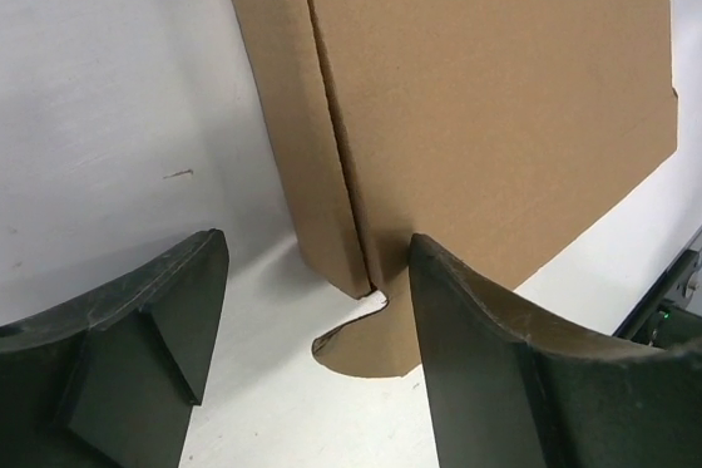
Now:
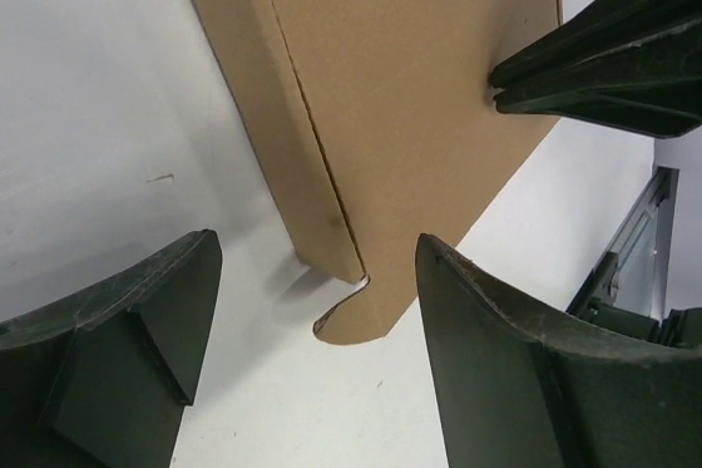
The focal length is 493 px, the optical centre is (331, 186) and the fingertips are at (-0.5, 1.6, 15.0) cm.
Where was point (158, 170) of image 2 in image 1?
[175, 166]
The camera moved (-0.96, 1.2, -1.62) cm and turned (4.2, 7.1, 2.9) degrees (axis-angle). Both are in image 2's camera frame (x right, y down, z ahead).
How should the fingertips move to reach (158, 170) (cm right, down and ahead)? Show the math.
Match in image 1: (175, 166)
Lens distortion: small
With the camera's turn undone = (175, 166) rotated by (-4.2, -7.1, -2.9) degrees = (105, 212)
Parallax in x = 105 - 158 = -53 px
Pixels from centre = 105 - 331 = -226 px
Depth = (focal length * move right - pixels from centre * move ahead) / parallax = (493 * (-0.96) - (-226) * (-1.62)) / (-53) = (-473.28 - 366.12) / (-53) = -839.4 / (-53) = 15.8 cm
Right of the camera = (x - centre x) * depth / focal length = (158 - 331) * 15.8 / 493 = -5.5 cm
Down from the camera = (y - centre y) * depth / focal length = (170 - 186) * 15.8 / 493 = -0.5 cm
From the fingertips = (right, down, depth) - fingertips = (-5.5, -0.5, 15.8) - (-0.5, 1.6, 15.0) = (-5.0, -2.1, 0.8) cm
Between the fingers? no
